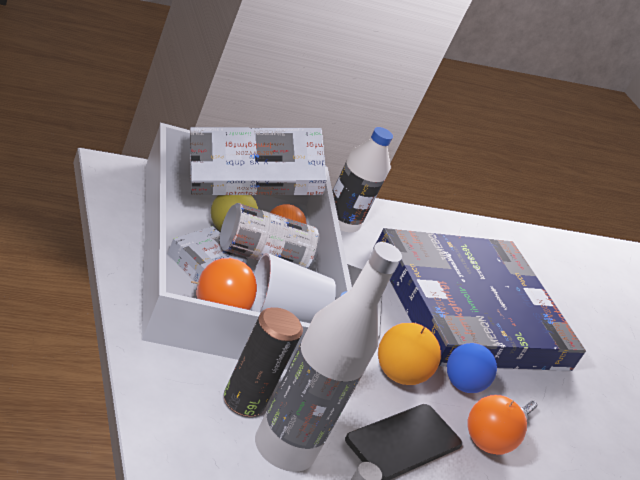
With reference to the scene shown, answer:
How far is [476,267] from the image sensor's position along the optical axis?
1668mm

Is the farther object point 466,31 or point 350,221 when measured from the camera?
point 466,31

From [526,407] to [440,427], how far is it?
0.499 feet

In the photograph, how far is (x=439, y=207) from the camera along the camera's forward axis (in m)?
3.80

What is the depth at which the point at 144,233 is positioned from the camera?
1500 mm

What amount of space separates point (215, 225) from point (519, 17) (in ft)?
11.72

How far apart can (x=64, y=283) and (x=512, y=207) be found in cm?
182.3

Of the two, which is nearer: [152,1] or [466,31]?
[152,1]

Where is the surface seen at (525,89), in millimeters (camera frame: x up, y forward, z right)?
(669, 4913, 914)

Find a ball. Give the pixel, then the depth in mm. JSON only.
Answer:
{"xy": [471, 368], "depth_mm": 1449}

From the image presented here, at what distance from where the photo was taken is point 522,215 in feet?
13.06

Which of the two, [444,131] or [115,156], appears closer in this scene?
[115,156]

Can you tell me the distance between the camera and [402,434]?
1.36 m

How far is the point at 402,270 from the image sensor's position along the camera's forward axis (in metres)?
1.60

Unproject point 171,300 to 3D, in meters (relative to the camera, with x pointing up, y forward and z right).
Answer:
(-0.071, 1.301, -0.175)

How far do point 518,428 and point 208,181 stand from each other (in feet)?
1.71

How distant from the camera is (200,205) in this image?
159.5 centimetres

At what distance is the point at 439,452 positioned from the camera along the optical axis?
136.5cm
